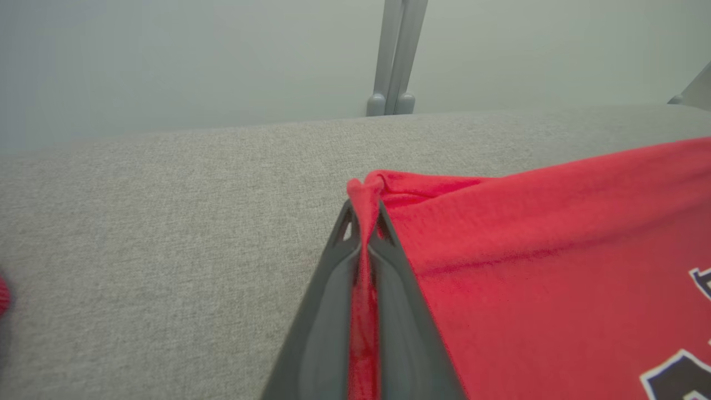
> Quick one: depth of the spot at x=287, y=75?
around 494mm
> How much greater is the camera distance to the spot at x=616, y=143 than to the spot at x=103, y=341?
around 152mm
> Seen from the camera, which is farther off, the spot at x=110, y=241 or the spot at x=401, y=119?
the spot at x=401, y=119
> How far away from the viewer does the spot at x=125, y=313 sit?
around 127mm
